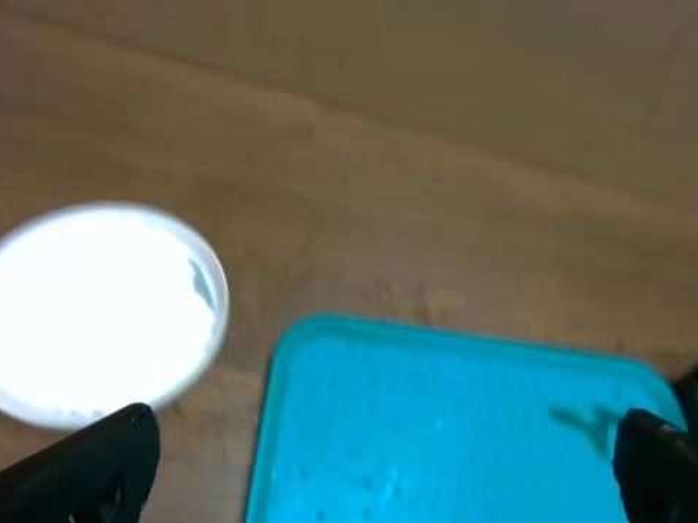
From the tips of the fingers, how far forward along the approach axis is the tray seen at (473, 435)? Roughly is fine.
24 cm.
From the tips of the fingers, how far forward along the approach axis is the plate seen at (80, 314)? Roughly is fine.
24 cm.
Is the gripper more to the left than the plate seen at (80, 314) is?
Nope.
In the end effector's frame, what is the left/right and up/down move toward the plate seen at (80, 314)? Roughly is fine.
Left: 24 cm, then down: 13 cm.
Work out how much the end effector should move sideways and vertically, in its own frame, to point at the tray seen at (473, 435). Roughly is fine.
Right: 8 cm, then down: 25 cm.
